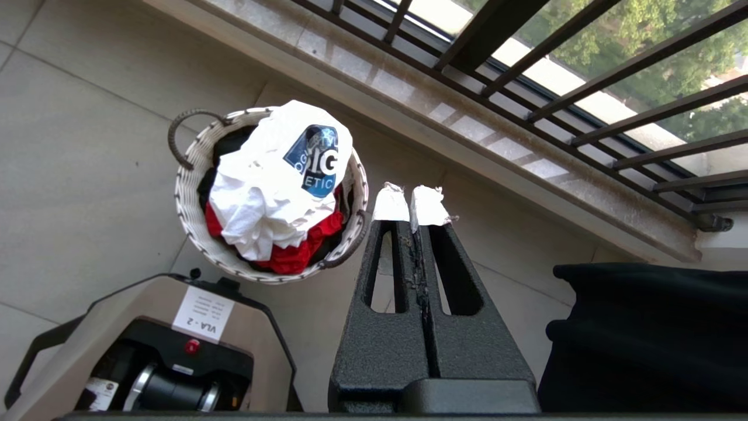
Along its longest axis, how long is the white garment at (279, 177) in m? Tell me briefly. It's about 0.309 metres long.
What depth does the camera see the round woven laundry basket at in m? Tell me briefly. 0.800 metres, roughly.
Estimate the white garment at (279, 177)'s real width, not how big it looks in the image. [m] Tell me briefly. Around 0.209 metres, I'd say.
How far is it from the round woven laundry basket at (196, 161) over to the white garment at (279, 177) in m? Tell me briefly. Just about 0.249 metres.
